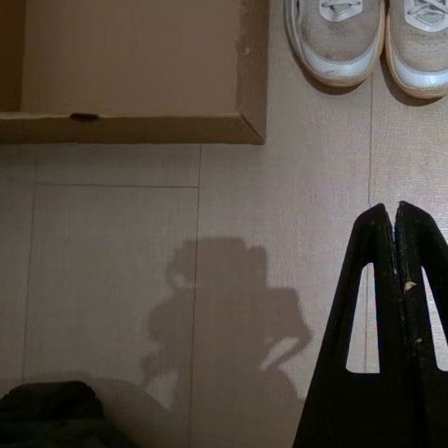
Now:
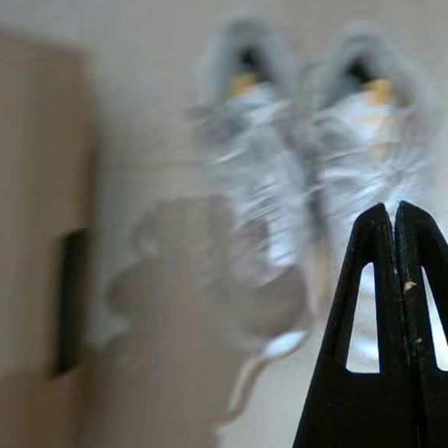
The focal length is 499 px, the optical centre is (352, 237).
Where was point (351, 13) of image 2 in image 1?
out of view
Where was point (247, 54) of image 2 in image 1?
out of view
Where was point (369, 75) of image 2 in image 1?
out of view
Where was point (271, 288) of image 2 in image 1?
[344, 28]
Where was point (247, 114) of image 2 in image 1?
out of view
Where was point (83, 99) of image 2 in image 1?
out of view
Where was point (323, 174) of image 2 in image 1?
out of view
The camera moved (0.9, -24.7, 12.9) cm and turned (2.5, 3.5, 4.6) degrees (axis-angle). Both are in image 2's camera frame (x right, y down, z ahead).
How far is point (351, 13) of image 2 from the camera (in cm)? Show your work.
Same point in image 1: out of view, so can't triangulate
Estimated depth ~ 50.5 cm
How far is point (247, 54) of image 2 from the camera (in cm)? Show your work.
Same point in image 1: out of view, so can't triangulate
Estimated depth ~ 39.5 cm
